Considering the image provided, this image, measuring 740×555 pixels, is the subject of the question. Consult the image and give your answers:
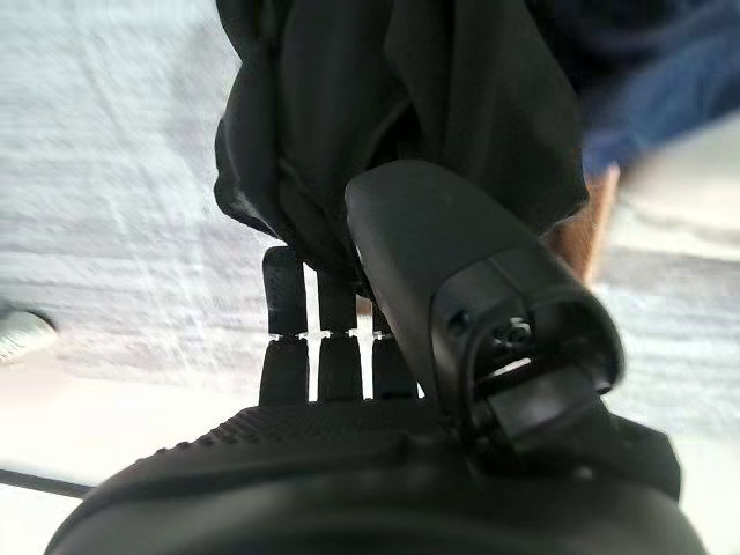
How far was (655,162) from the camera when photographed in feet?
1.263

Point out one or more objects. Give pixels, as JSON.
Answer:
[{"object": "black garment", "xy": [394, 104]}]
